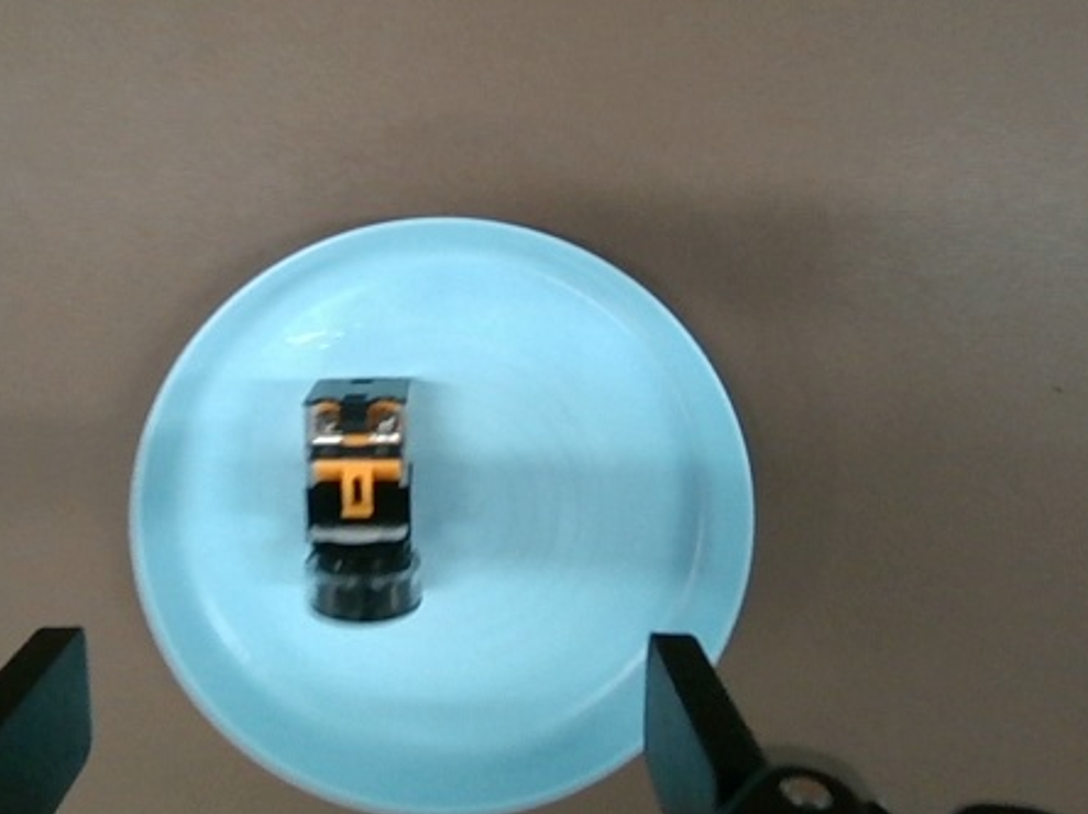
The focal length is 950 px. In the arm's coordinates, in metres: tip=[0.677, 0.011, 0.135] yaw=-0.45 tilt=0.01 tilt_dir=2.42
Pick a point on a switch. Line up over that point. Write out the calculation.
Switch: pixel (363, 499)
Spot straight below the gripper: (391, 519)
Offset right in the image ≈ -0.007 m
Offset up in the image ≈ 0.005 m
Image right, in the arm's axes = (cos(yaw), sin(yaw)) = (cos(-0.45), sin(-0.45)) = (0.900, -0.435)
Image up, in the arm's axes = (-sin(yaw), cos(yaw)) = (0.435, 0.900)
Move = offset right × image right + offset up × image up = -0.007 × (0.900, -0.435) + 0.005 × (0.435, 0.900) = (-0.004, 0.008) m
Goal = tip + move = (0.677, 0.011) + (-0.004, 0.008) = (0.673, 0.019) m
Distance to move = √((-0.004)² + 0.008²) = 0.009 m
Lined up already (within 0.02 m)? 0.009 < 0.02, so yes
